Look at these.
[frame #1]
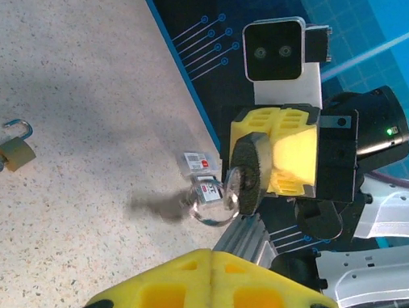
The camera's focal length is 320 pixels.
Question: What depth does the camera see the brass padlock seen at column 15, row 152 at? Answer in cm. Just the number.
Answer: 26.8

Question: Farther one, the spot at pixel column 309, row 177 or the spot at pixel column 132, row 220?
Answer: spot at pixel column 132, row 220

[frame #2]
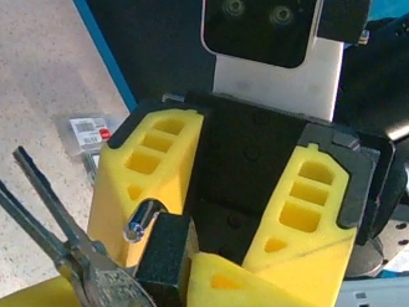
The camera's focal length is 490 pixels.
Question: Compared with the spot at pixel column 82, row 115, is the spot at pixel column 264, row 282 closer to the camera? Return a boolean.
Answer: true

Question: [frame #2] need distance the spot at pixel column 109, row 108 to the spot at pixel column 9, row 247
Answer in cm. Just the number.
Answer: 29.8

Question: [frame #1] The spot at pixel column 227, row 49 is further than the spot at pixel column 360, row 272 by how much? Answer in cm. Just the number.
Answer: 33.9

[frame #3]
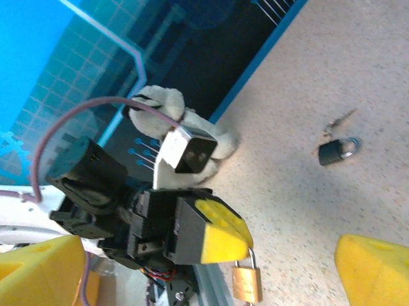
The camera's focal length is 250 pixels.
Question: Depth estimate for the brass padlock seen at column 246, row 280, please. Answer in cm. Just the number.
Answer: 19.7

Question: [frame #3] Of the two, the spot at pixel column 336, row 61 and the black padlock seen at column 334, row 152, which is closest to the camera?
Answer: black padlock seen at column 334, row 152

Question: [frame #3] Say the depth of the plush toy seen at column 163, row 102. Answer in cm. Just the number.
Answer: 48.9

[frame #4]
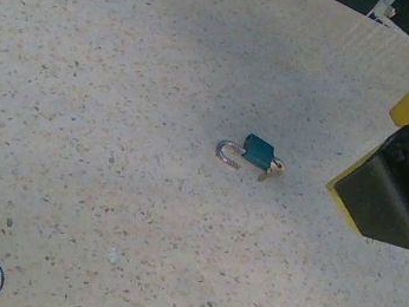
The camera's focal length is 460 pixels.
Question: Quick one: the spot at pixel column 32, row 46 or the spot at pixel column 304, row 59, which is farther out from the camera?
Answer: spot at pixel column 304, row 59

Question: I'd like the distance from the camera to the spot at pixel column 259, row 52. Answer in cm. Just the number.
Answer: 49.6

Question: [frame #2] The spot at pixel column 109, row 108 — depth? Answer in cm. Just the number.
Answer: 63.8

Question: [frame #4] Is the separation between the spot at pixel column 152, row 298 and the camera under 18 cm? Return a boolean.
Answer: false

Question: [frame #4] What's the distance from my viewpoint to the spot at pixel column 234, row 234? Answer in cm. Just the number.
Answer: 34.2

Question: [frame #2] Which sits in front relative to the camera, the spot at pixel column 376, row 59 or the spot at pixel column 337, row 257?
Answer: spot at pixel column 337, row 257

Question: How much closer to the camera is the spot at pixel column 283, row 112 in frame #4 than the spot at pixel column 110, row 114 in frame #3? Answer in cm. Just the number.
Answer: 19.7

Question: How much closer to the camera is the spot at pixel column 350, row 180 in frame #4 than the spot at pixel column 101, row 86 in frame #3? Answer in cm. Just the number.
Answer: 37.4

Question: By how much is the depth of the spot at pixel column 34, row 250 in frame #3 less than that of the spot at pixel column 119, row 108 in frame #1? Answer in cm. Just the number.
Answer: 37.1

